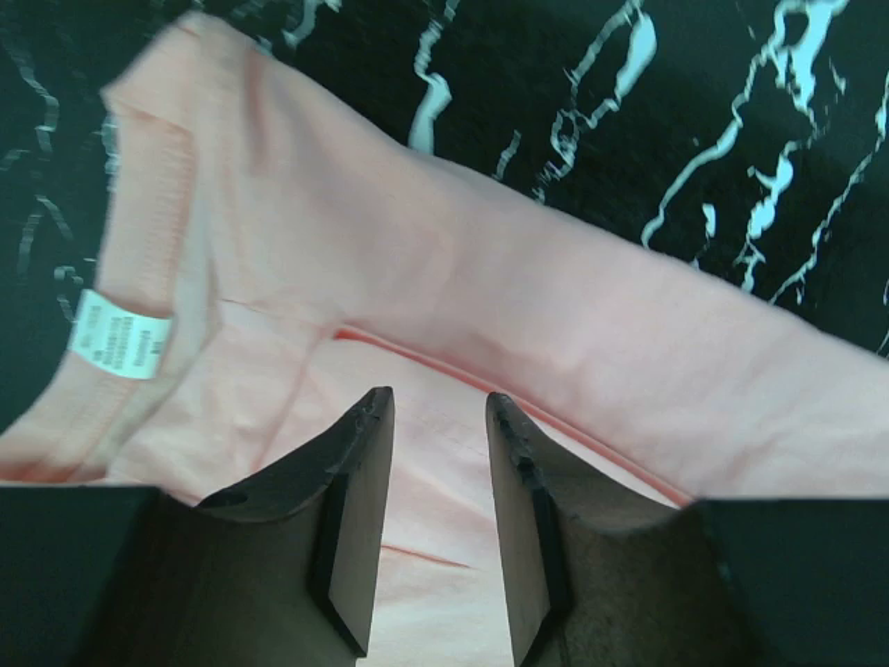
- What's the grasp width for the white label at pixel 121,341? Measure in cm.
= 3.3
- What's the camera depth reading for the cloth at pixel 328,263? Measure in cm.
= 19.1
